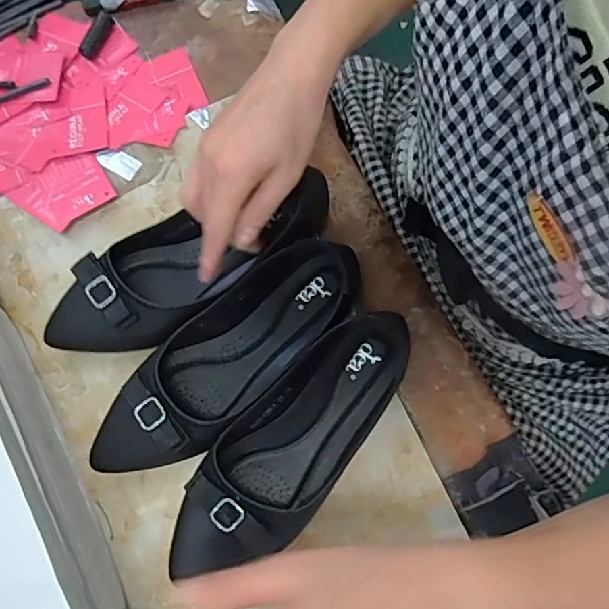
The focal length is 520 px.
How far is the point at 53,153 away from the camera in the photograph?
0.465 m

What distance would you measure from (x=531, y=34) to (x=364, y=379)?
0.860 ft

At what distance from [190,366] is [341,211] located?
0.188 metres

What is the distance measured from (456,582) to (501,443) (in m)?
0.195

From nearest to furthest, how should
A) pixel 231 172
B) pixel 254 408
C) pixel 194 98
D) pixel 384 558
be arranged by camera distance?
pixel 384 558 < pixel 231 172 < pixel 254 408 < pixel 194 98

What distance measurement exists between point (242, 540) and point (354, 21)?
36.5 cm

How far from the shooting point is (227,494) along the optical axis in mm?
375

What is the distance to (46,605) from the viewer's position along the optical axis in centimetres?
34.0

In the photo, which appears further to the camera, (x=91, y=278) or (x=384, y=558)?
(x=91, y=278)

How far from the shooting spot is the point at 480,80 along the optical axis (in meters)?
0.265

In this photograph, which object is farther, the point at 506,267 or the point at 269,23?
the point at 269,23

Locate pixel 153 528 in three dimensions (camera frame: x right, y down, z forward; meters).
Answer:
(-0.119, 0.178, 0.409)

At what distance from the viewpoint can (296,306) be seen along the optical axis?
0.427 m

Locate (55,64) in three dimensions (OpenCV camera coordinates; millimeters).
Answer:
(-236, -228, 490)

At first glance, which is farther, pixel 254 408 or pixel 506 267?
pixel 254 408

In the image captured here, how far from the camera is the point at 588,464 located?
1.724 feet

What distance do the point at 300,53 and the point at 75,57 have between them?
11.08 inches

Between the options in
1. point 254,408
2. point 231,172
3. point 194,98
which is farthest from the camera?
point 194,98

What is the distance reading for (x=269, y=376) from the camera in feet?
1.367

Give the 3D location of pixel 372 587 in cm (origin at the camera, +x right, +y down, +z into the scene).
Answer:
(3.3, 13.9, 25.3)

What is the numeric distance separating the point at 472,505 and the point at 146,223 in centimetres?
36.3

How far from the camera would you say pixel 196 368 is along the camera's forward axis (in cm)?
42.2

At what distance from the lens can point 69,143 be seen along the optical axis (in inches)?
18.34
